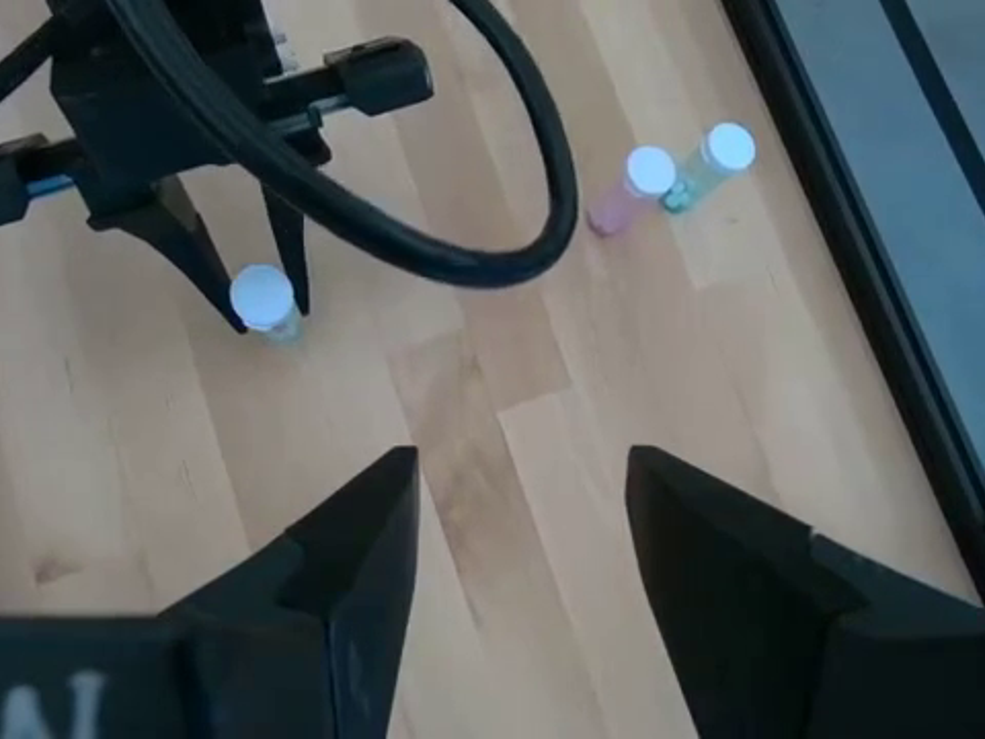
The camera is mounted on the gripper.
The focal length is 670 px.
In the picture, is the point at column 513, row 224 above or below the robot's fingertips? Above.
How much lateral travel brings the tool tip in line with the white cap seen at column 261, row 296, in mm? 92 mm to the left.
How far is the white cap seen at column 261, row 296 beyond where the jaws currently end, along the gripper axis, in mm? About 178 mm.
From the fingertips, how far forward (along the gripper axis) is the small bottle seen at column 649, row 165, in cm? About 25 cm.
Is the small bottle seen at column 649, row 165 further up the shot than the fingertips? Yes.
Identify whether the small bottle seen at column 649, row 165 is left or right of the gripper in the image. Right.
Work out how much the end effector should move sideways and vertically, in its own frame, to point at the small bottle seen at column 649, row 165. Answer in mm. 89 mm to the right, 34 mm up.
